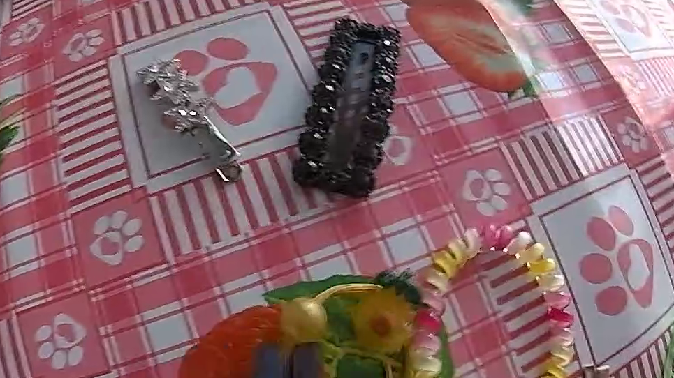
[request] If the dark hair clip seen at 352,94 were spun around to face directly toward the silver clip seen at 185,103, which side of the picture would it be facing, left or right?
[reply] Left
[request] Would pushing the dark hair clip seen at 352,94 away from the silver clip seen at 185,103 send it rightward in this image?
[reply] Yes
